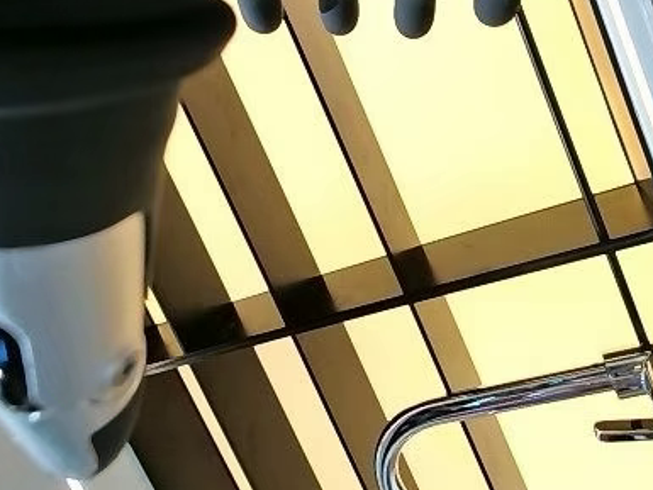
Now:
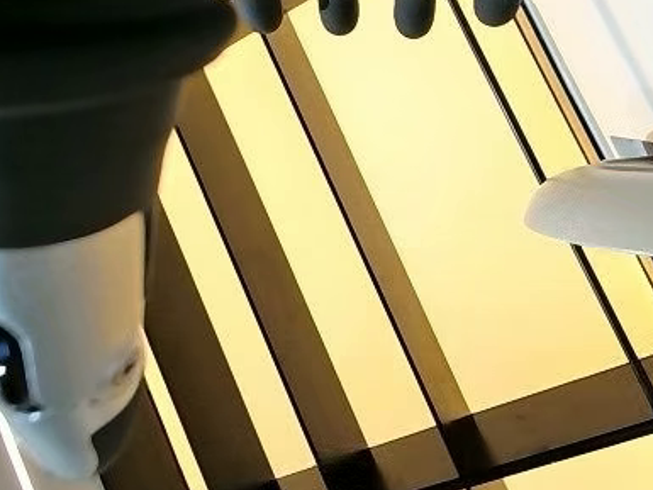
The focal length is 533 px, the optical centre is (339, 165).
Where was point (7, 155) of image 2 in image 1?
on the gripper
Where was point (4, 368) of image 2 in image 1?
on the gripper
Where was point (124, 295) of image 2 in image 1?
on the gripper
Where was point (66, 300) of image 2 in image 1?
on the gripper
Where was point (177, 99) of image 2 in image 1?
on the gripper
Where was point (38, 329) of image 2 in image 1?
on the gripper
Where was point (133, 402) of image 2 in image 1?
on the gripper
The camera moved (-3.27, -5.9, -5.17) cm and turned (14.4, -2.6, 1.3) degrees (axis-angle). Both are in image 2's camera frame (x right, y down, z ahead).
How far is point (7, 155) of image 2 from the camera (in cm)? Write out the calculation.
Match in image 1: it moves with the camera, so can't triangulate
Depth ≈ 5.2 cm
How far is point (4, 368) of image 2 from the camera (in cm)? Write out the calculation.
Match in image 1: it moves with the camera, so can't triangulate
Depth ≈ 6.5 cm
